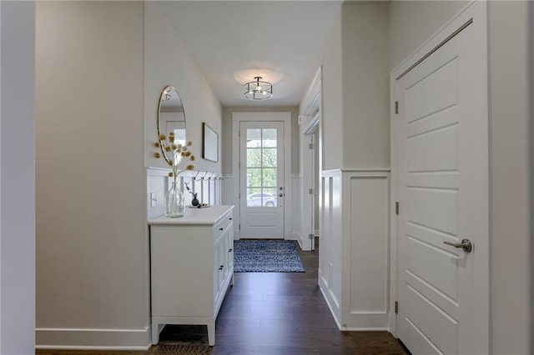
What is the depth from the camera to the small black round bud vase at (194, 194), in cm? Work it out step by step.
Opposite edges: (186, 182), (194, 206)
Real size across the view ≈ 27.3 cm
Size in pixels = √((194 - 186)² + (206 - 182)²) = 25 px
Focal length ≈ 270 px
Depth = focal length × real size / size in pixels = 270 × 27.3 / 25 = 294.8 cm
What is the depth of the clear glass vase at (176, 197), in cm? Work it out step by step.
Opposite edges: (174, 181), (173, 217)
Real size across the view ≈ 28.4 cm
Size in pixels = √((174 - 173)² + (217 - 181)²) = 36 px
Depth = focal length × real size / size in pixels = 270 × 28.4 / 36 = 213.0 cm
